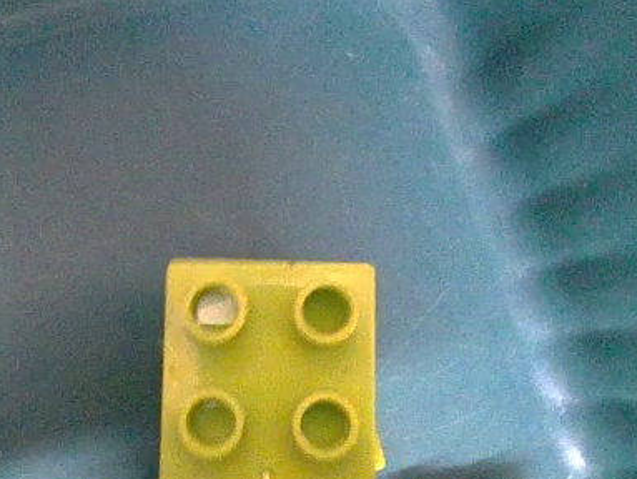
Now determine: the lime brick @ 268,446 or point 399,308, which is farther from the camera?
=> That would be point 399,308.
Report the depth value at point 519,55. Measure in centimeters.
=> Approximately 14.0 centimeters.
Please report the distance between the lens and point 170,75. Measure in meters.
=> Close to 0.127 meters.
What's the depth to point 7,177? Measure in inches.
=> Its depth is about 4.5 inches.
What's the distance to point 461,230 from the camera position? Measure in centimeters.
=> 14.4 centimeters or so.
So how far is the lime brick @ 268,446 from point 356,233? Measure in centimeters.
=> The distance is about 6.3 centimeters.
